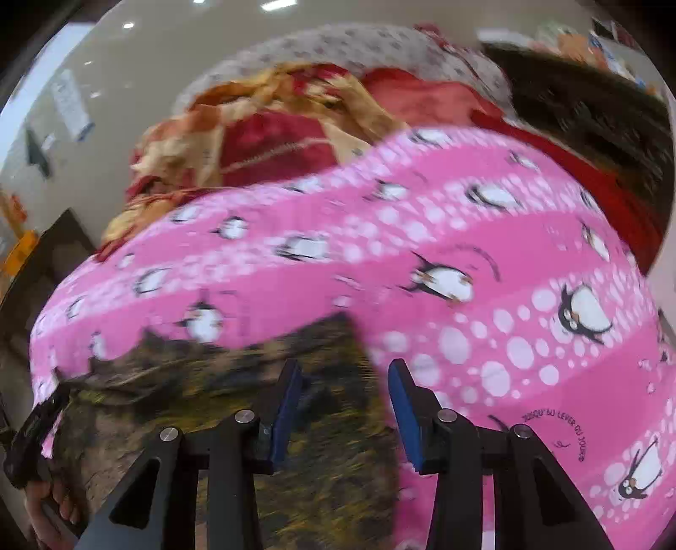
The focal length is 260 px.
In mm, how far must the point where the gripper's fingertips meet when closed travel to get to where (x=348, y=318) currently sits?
54

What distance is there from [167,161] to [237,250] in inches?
17.02

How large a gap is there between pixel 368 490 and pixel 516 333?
0.133 metres

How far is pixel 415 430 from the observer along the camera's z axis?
73mm

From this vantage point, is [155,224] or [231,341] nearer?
[231,341]

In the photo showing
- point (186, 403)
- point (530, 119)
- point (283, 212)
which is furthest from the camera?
point (530, 119)

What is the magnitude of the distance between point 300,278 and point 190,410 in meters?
0.136

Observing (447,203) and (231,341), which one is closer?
(231,341)

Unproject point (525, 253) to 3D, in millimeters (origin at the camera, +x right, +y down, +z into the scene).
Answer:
(142, -34, 162)

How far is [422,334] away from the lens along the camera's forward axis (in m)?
0.165

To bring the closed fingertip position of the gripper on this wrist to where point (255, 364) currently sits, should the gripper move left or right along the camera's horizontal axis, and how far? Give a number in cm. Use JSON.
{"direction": "left", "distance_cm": 5.9}

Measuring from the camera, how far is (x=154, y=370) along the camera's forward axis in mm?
175

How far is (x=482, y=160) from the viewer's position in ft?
0.787

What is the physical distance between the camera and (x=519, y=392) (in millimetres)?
127

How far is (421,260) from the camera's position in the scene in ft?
0.642

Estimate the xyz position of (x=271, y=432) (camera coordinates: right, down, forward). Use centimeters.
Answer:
(-2.1, 4.1, 7.1)

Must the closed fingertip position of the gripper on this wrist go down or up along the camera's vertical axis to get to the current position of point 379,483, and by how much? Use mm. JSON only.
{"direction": "down", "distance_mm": 70}

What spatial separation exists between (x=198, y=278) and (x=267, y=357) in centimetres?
12.7

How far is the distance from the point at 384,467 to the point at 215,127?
69.9 cm

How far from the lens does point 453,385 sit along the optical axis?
0.485 ft

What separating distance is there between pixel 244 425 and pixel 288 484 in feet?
0.322

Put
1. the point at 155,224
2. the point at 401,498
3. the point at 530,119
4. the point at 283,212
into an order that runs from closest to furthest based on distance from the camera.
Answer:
1. the point at 401,498
2. the point at 283,212
3. the point at 155,224
4. the point at 530,119

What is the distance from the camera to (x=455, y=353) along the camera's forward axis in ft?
0.505

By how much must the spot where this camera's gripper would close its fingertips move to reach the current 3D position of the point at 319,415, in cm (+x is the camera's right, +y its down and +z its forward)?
(-1.4, 3.6, 2.2)

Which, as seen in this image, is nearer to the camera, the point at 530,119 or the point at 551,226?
the point at 551,226

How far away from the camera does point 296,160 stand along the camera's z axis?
517mm

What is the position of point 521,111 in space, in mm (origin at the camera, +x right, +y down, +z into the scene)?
(675, -698, 600)
